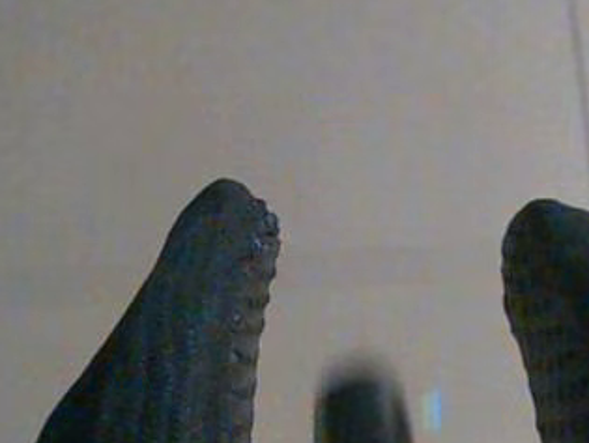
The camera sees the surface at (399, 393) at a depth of 25 in.
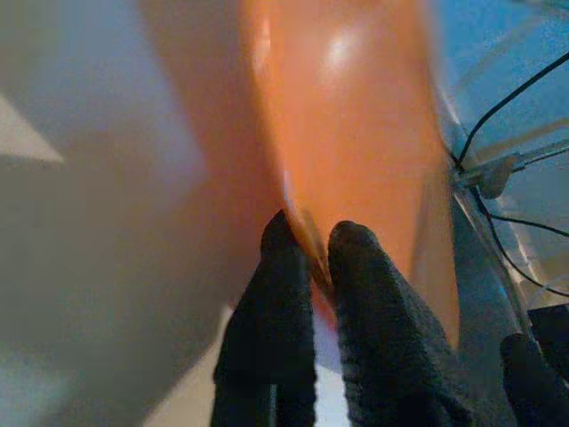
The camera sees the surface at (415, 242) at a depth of 8 in.
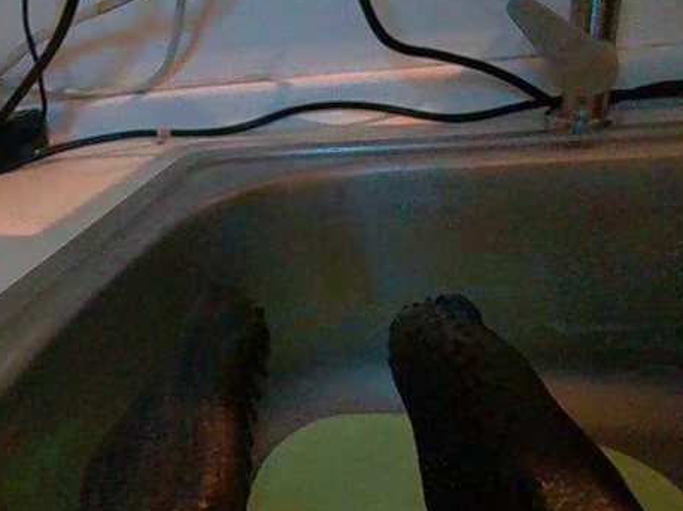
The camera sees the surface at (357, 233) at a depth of 15 in.
